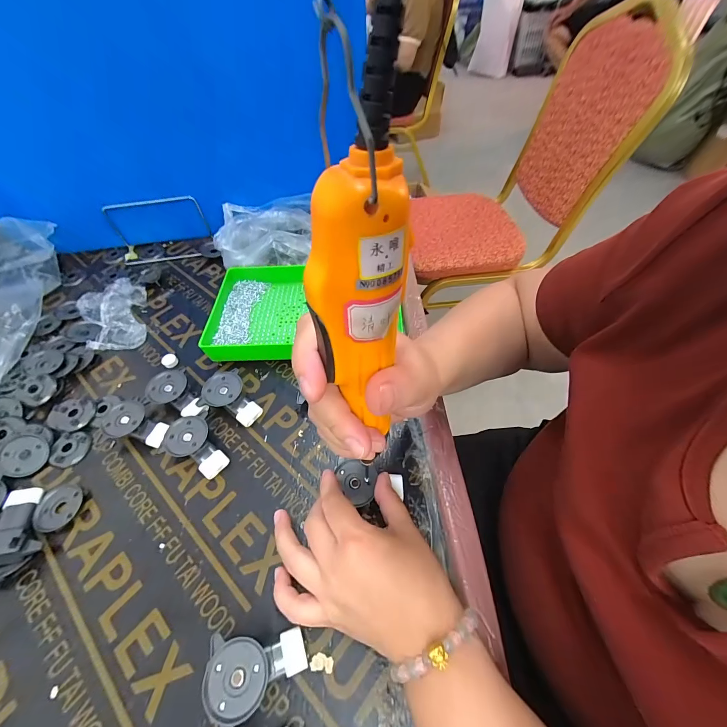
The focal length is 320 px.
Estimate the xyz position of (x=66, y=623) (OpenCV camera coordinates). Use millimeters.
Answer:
(-244, 214, 268)

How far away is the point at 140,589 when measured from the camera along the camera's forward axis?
27.9cm

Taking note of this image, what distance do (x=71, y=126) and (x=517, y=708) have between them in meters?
0.79

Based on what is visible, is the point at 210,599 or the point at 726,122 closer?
the point at 210,599

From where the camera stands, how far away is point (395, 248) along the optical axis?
12.1cm

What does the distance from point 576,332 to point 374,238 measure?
220 millimetres

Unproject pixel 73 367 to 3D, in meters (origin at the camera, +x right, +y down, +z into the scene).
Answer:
(-0.374, 0.006, 0.419)

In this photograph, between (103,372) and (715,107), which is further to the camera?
(715,107)

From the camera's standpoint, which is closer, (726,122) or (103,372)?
(103,372)

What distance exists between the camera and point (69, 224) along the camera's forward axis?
21.75 inches

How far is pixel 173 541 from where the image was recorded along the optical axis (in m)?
0.30

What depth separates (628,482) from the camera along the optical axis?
0.641ft

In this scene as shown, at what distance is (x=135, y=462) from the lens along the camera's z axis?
34.6cm

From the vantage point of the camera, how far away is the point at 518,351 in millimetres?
352

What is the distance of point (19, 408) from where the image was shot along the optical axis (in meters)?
0.38

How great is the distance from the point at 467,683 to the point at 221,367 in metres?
0.38

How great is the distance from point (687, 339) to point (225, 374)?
39.1 cm

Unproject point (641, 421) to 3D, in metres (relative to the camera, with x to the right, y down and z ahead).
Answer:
(0.169, 0.035, 0.198)

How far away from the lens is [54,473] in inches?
13.58

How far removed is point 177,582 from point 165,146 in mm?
578

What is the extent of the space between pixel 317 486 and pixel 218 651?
0.14m

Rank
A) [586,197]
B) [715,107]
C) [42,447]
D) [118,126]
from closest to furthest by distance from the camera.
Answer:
[42,447]
[118,126]
[586,197]
[715,107]

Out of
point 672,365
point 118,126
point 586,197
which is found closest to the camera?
point 672,365
